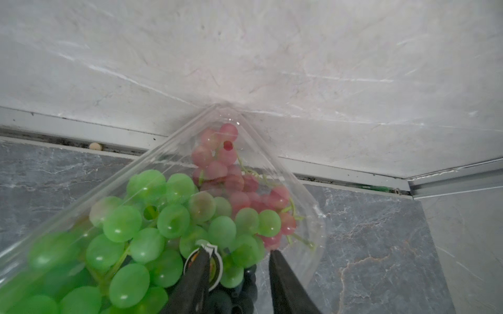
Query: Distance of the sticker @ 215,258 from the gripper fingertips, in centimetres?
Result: Roughly 1.8cm
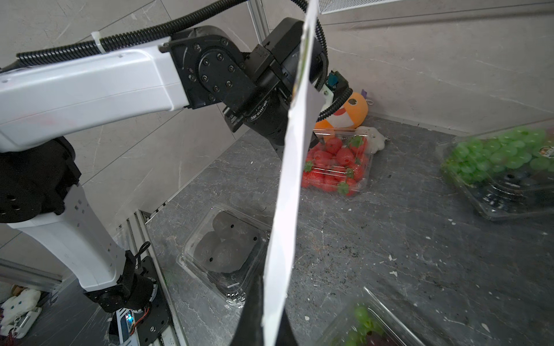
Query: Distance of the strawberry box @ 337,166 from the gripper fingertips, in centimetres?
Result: Roughly 40.2cm
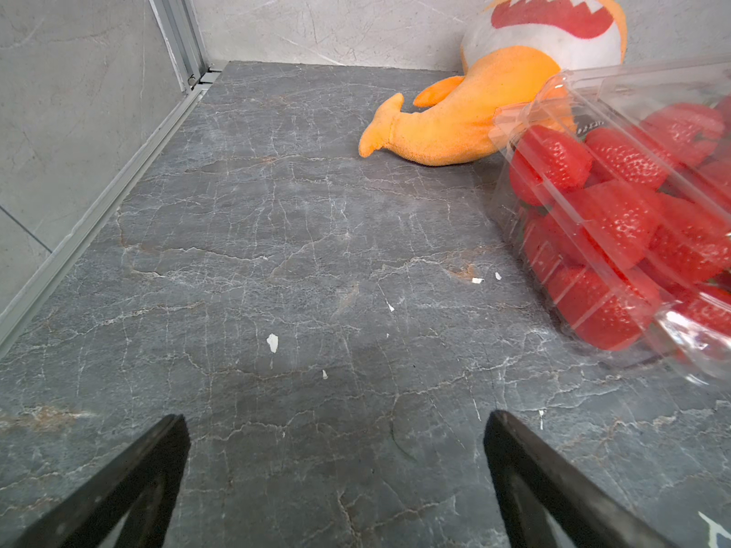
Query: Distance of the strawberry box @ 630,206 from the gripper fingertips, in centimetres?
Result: Roughly 15.0cm
